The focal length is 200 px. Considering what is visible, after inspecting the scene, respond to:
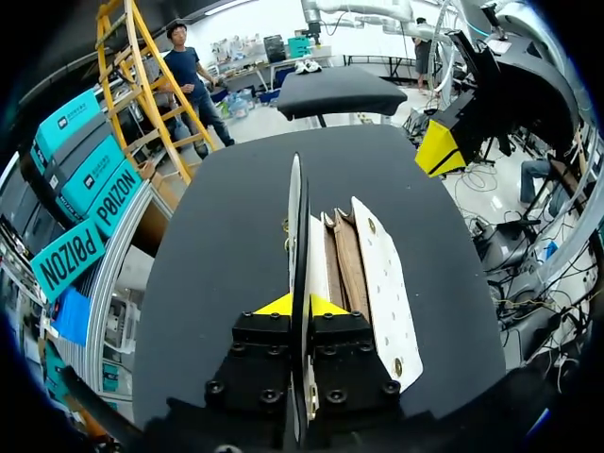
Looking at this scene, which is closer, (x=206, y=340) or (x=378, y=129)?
(x=206, y=340)

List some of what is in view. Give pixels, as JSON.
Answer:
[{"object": "thin cream panel", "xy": [294, 217]}]

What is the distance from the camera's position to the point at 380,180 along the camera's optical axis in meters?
0.422

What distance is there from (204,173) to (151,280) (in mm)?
383

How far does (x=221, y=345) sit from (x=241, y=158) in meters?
0.537

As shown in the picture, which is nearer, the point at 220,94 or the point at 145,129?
the point at 145,129

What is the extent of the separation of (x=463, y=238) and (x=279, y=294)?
1.176 ft

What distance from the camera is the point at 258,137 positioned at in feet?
7.964

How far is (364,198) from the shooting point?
1.302ft

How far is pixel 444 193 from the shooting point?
364 millimetres

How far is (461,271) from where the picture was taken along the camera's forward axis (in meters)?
0.258

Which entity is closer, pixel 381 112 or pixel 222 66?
pixel 381 112

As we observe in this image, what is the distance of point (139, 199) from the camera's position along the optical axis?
0.677 m

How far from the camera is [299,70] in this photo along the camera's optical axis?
1.472 meters

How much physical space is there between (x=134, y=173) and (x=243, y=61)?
167.61 inches

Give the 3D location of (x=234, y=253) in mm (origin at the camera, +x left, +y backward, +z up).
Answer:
(130, -371, -54)

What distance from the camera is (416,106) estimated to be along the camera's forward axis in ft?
7.719

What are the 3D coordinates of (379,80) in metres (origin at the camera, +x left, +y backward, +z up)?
(-0.522, -0.999, 0.964)
